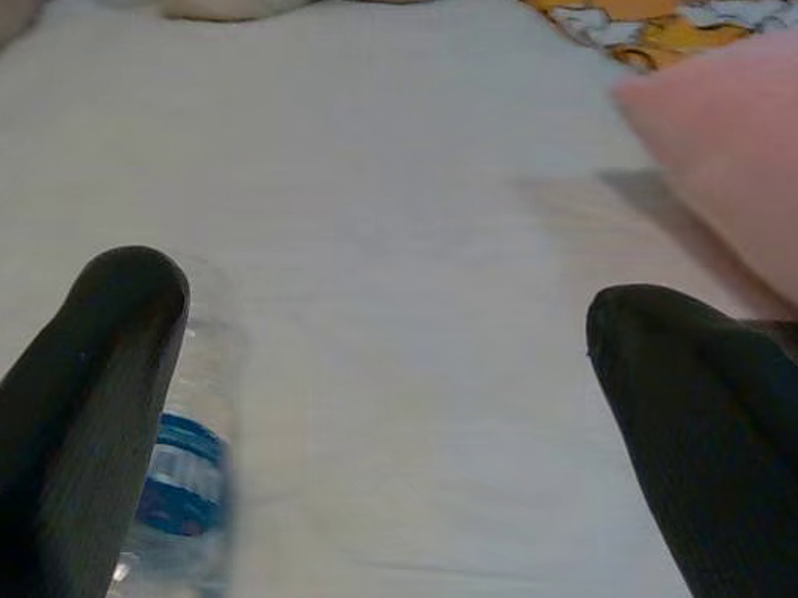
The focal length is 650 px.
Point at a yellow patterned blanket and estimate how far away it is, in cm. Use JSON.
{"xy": [660, 5], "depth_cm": 88.5}
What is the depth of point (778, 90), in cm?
34.7
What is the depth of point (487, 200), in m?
0.490
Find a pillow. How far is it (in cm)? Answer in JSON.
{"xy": [737, 123], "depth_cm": 36.3}
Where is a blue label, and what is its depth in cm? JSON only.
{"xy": [184, 493], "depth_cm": 24.0}
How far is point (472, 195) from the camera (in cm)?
49.8
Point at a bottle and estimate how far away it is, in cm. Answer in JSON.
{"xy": [170, 576], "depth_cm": 23.8}
